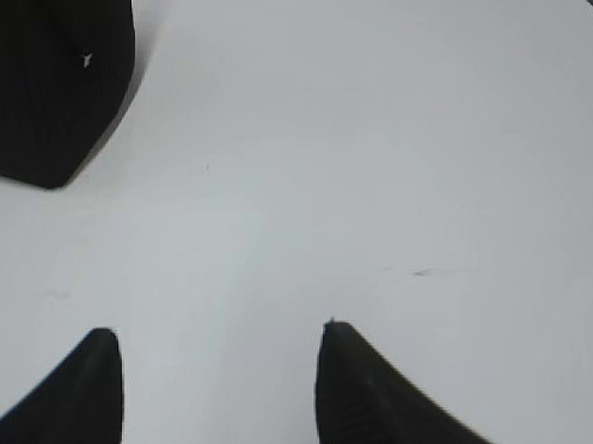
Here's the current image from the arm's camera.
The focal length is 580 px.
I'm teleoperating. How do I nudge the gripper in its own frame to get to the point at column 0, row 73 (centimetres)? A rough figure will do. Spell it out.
Fourteen centimetres left, two centimetres up, twenty-nine centimetres forward.
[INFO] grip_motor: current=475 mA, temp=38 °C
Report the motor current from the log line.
475 mA
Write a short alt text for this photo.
Gripper over a mostly bare white surface, black object in corner
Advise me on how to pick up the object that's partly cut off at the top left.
Move the camera until the whole object is in view, then grip it gently.
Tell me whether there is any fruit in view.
No, there isn't any.
